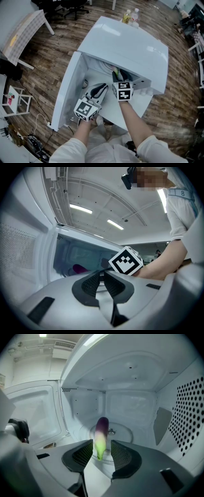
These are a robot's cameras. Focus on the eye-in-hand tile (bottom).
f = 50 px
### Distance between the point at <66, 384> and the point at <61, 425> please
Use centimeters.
16.7 centimetres

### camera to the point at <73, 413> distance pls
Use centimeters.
21.6 centimetres

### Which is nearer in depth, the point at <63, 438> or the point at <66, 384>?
The point at <66, 384>

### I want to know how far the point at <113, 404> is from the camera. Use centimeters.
33.4 centimetres

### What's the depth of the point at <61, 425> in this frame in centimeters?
19.1 centimetres

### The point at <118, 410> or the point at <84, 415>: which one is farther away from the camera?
The point at <118, 410>

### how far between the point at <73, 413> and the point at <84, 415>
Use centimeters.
6.8 centimetres

